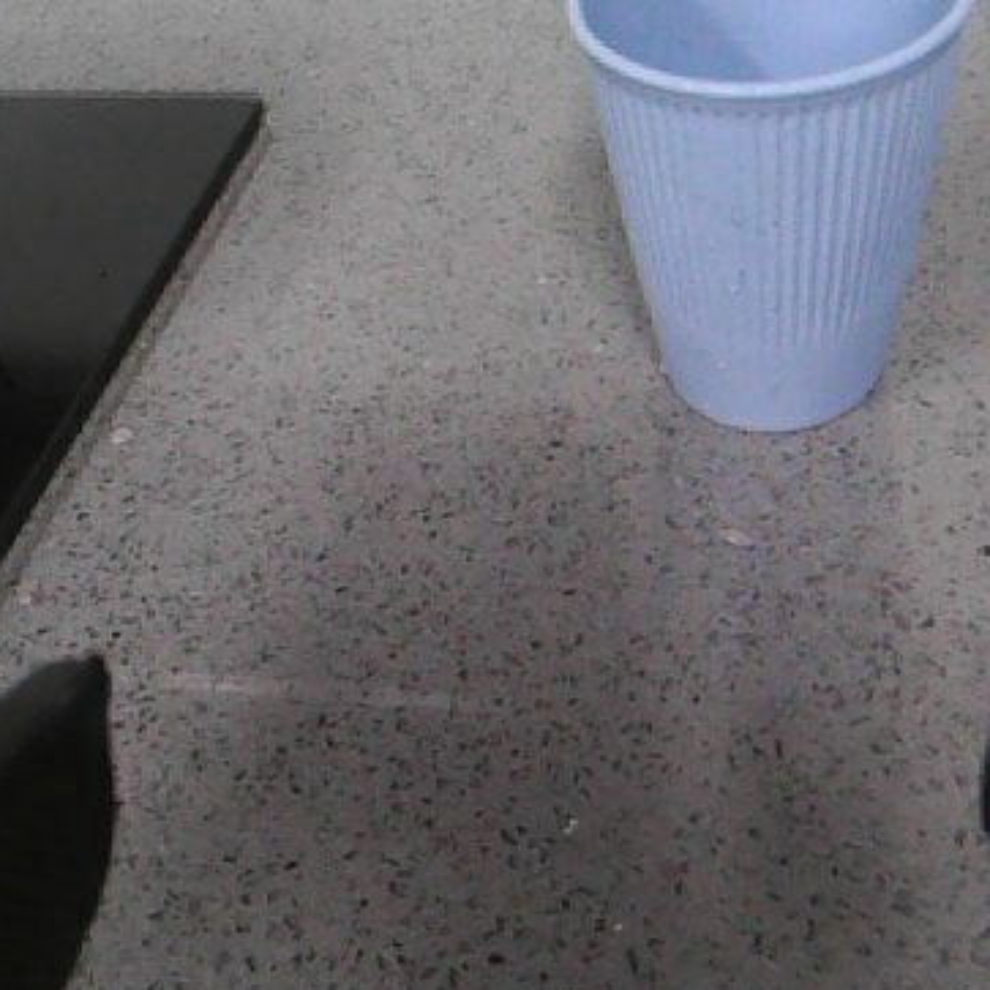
Taken left-right from the claw, the light blue ribbed cup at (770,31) is located 2 inches right.
To point right at the light blue ribbed cup, the image-frame shift for the gripper is up.
To be level with the light blue ribbed cup, the gripper must still advance 9 inches.
